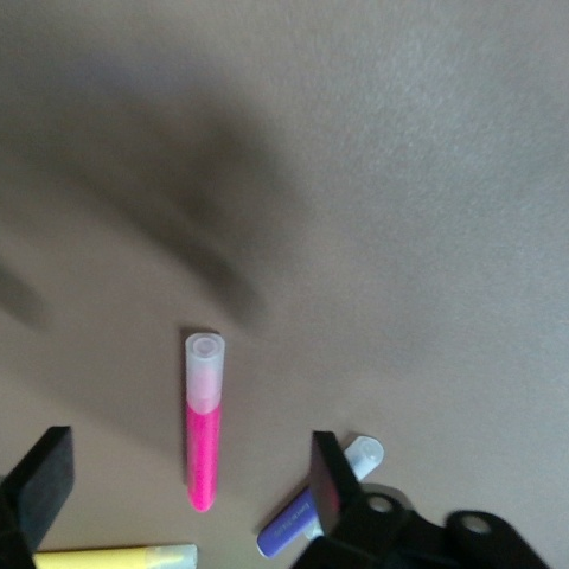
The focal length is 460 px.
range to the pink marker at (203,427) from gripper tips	1.6 in
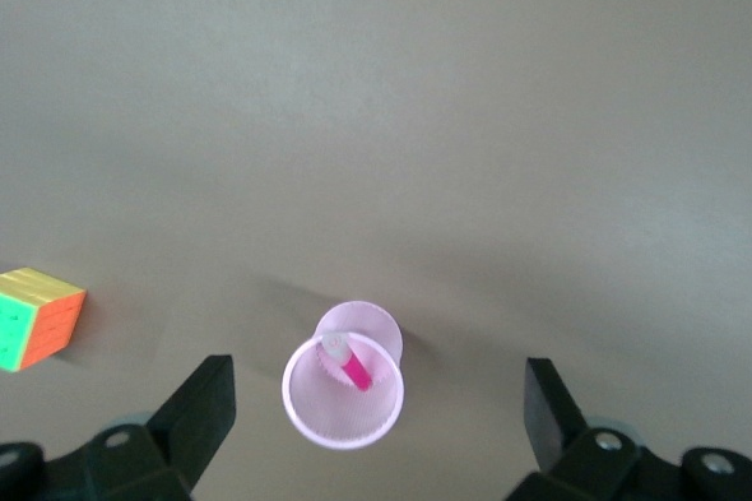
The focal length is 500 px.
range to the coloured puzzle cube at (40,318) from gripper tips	15.4 in
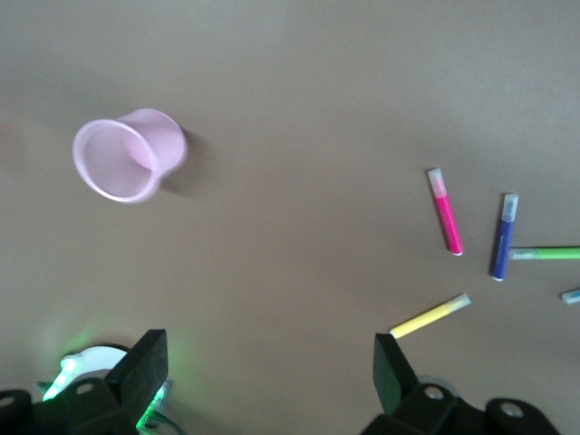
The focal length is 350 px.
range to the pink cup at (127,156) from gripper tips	15.2 in
